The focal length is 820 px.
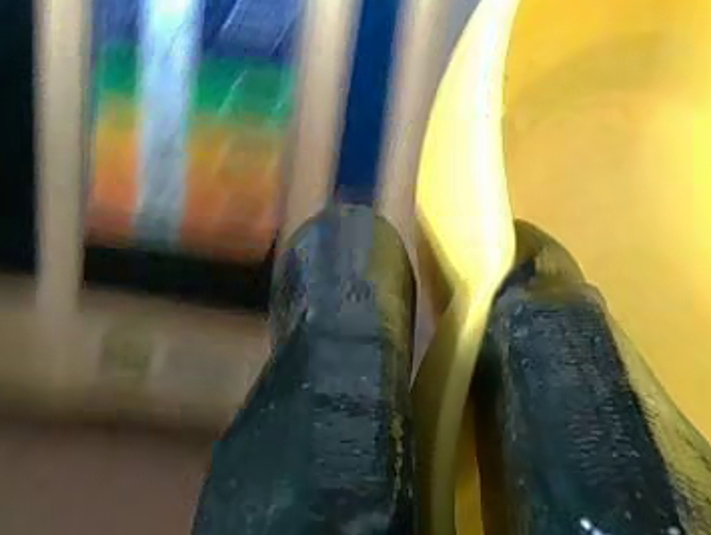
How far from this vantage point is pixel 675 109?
15.4 cm

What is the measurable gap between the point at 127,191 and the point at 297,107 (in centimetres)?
6.7

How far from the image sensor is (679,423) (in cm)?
6.3

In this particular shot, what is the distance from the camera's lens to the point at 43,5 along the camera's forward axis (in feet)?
0.85

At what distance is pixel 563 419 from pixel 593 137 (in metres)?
0.10

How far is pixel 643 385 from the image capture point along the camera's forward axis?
64 millimetres

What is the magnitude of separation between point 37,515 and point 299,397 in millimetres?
257

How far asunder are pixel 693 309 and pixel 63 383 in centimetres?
24.2

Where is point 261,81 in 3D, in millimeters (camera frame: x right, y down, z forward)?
(-31, -61, 264)

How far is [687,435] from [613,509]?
1.0 centimetres

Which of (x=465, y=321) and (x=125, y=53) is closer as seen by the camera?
(x=465, y=321)

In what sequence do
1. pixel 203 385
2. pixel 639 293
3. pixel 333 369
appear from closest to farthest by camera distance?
pixel 333 369 → pixel 639 293 → pixel 203 385

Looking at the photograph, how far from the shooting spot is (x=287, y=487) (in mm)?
57

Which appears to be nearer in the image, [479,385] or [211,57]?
[479,385]

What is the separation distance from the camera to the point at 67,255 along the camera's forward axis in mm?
292

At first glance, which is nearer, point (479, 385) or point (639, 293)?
point (479, 385)

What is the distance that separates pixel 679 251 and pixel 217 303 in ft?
0.60

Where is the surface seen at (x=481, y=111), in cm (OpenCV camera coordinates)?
(1.3, -1.5, 7.9)

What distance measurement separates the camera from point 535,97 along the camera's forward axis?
138 millimetres

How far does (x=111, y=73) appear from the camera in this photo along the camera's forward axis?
265mm

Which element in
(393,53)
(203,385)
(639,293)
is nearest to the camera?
(639,293)

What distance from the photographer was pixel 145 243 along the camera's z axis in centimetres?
28.8

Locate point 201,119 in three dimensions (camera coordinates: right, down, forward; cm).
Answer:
(-5.2, -5.0, 26.9)
